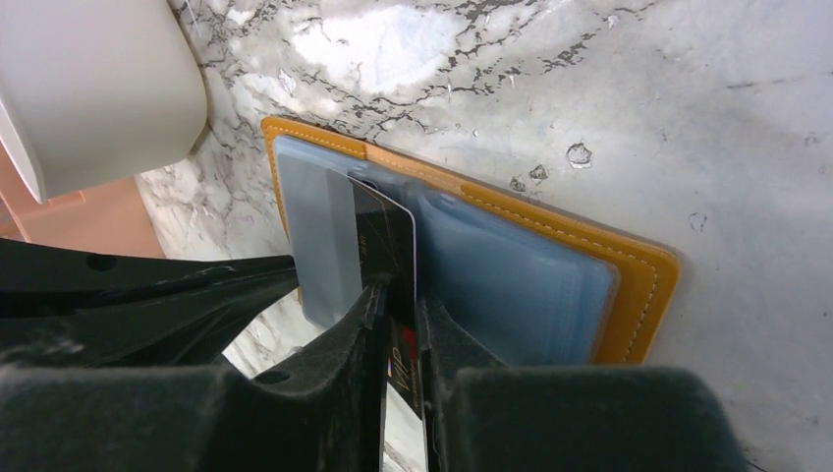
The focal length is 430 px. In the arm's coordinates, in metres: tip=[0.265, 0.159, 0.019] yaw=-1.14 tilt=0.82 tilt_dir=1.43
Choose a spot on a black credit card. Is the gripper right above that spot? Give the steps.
Black credit card: pixel (388, 236)
Going straight down, the gripper lands at: (424, 279)
Offset right in the image: about -0.004 m
Offset up in the image: about 0.020 m
Image right, in the arm's axes = (cos(yaw), sin(yaw)) = (cos(-1.14), sin(-1.14)) = (0.418, -0.909)
Image up, in the arm's axes = (-sin(yaw), cos(yaw)) = (0.909, 0.418)
Move = offset right * image right + offset up * image up = -0.004 * (0.418, -0.909) + 0.020 * (0.909, 0.418) = (0.017, 0.012) m
Target = tip + move = (0.265, 0.159) + (0.017, 0.012) = (0.282, 0.171) m
Length of the move = sqrt(0.017^2 + 0.012^2) = 0.021 m
Lined up (within 0.02 m)? 0.021 >= 0.02, so no
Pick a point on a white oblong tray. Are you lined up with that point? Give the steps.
White oblong tray: pixel (88, 79)
Going straight down, the gripper lands at: (424, 279)
Offset right in the image: about -0.142 m
Offset up in the image: about 0.065 m
Image right, in the arm's axes = (cos(yaw), sin(yaw)) = (cos(-1.14), sin(-1.14)) = (0.418, -0.909)
Image up, in the arm's axes = (-sin(yaw), cos(yaw)) = (0.909, 0.418)
Move = offset right * image right + offset up * image up = -0.142 * (0.418, -0.909) + 0.065 * (0.909, 0.418) = (0.000, 0.156) m
Target = tip + move = (0.265, 0.159) + (0.000, 0.156) = (0.265, 0.315) m
Length of the move = sqrt(0.000^2 + 0.156^2) = 0.156 m
Lined up (within 0.02 m)? 0.156 >= 0.02, so no
